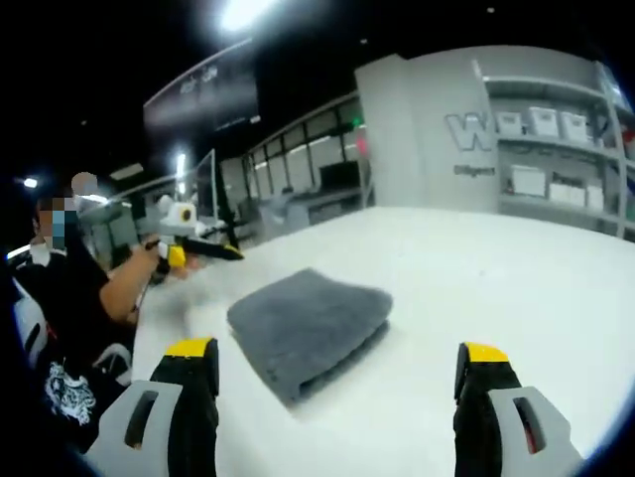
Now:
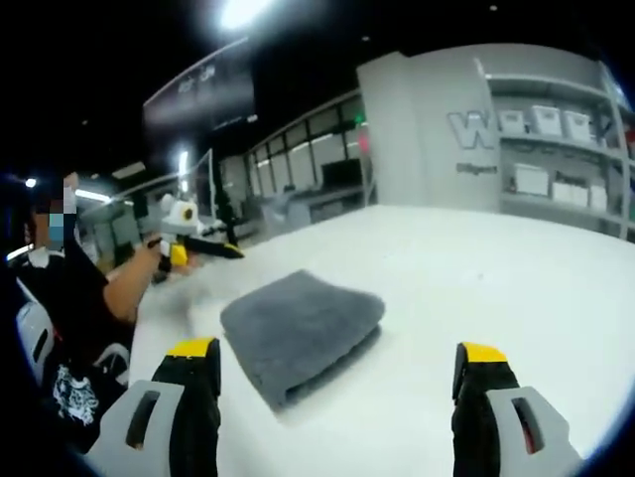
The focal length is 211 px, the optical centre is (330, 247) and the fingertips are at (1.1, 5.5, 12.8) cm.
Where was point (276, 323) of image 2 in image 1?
[287, 319]
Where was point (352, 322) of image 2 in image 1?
[362, 317]
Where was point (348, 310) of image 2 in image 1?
[359, 306]
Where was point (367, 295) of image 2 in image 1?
[377, 291]
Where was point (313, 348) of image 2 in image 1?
[328, 341]
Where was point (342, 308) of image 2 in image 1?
[353, 304]
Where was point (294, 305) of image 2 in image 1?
[302, 302]
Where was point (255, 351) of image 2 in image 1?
[267, 347]
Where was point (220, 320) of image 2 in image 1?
[227, 319]
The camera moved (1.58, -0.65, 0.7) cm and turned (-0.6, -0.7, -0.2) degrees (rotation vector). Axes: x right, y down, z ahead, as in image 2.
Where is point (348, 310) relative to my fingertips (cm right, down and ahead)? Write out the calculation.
Same point in image 1: (359, 306)
Lens distortion: small
Corrected for the turn = (359, 306) rotated by (0.6, 0.7, 0.2) degrees = (361, 304)
Shift in x = 361 - 348 = 13 px
Pixels from centre = 361 - 330 = 31 px
Depth = (focal length * move right - pixels from centre * move ahead) / shift = (211 * 1.58 - 31 * 0.7) / 13 = (333.38 - 21.7) / 13 = 311.68 / 13 = 24.0 cm
Right of the camera ≈ 2.2 cm
Down from the camera ≈ 7.4 cm
Offset = (right, down, depth) - fingertips = (2.2, 7.4, 24.0) - (1.1, 5.5, 12.8) = (1.1, 1.9, 11.2) cm
Would closing now pinch that exact spot? no
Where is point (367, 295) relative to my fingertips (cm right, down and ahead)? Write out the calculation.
Same point in image 1: (377, 291)
Lens distortion: too large to triangulate
Depth ≈ 26.4 cm
Right of the camera ≈ 4.8 cm
Down from the camera ≈ 6.2 cm
Offset = (right, down, depth) - fingertips = (4.8, 6.2, 26.4) - (1.1, 5.5, 12.8) = (3.7, 0.7, 13.6) cm
Would closing now pinch that exact spot? no
